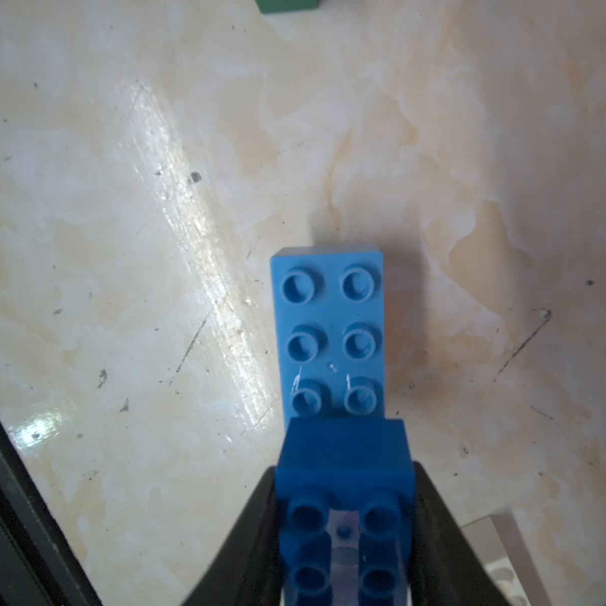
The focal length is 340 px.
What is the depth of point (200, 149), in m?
0.123
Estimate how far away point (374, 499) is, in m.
0.075
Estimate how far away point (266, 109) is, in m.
0.120
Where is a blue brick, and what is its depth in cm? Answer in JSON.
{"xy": [329, 297], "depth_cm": 9.5}
